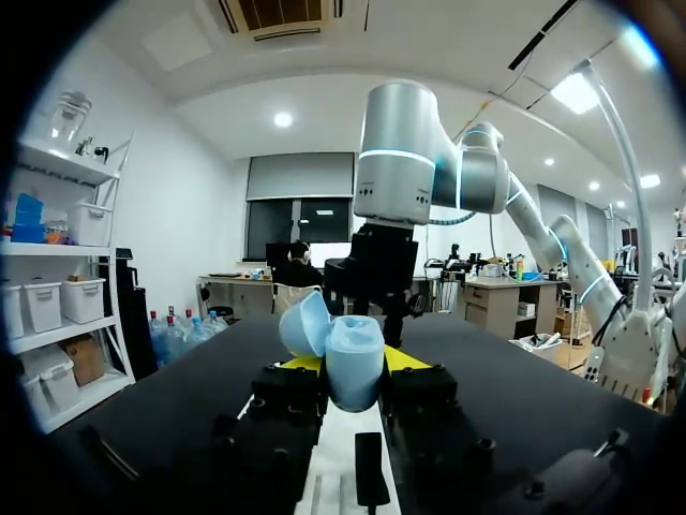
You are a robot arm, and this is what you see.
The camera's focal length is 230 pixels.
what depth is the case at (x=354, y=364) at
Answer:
0.09 m or so.
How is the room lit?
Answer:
It is brightly lit by ceiling lights.
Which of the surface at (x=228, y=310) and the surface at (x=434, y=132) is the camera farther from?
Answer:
the surface at (x=228, y=310)
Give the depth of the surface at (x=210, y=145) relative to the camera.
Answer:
About 2.21 m from the camera.
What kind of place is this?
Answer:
It looks like a robotics lab or workshop with white walls.
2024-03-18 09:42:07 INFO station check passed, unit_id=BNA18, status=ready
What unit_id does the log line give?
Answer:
BNA18
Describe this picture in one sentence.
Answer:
A gripper with black and yellow parts is at light-blue cup-like objects over a dark table, with a silver and white robot arm, storage shelves and desks around the room.
